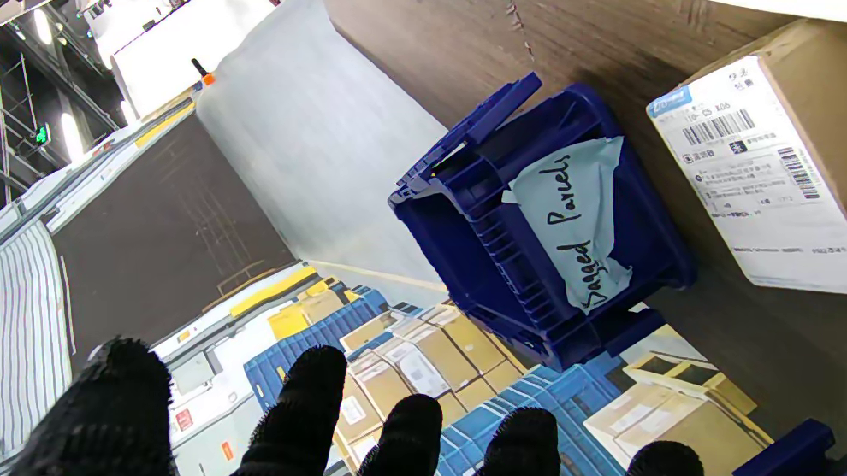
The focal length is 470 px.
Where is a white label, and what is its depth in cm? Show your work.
Location: (723, 123)
Opposite edges: (699, 79), (817, 289)
Size in pixels = sqrt((817 - 699)^2 + (289 - 79)^2) = 241 px
True size: about 12.4 cm
Distance = focal length * true size / size in pixels = 470 * 12.4 / 241 = 24.2 cm
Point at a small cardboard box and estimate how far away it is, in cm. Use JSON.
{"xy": [784, 127], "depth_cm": 20.7}
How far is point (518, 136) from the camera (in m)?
0.371
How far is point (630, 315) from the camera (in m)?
0.374
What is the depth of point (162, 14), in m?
4.635
